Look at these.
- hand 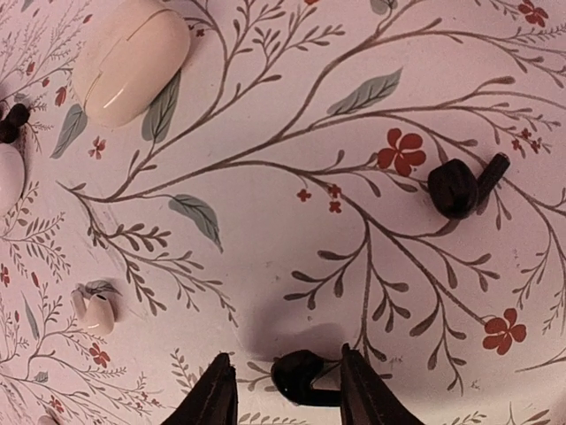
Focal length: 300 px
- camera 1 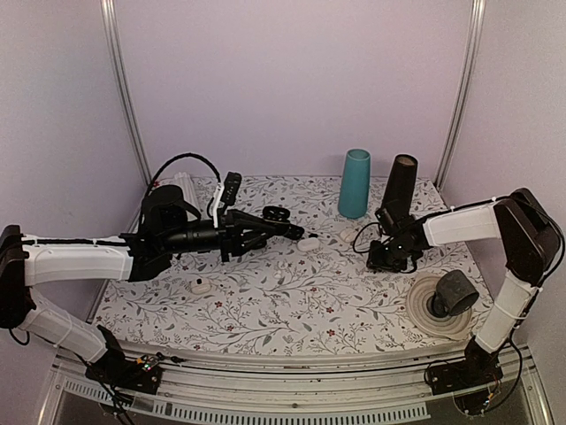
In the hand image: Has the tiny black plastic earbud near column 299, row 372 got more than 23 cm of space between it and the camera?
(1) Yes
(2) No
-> 2
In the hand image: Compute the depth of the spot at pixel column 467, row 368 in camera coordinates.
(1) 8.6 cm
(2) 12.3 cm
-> 1
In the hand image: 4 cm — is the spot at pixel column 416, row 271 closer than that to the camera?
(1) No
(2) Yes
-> 1
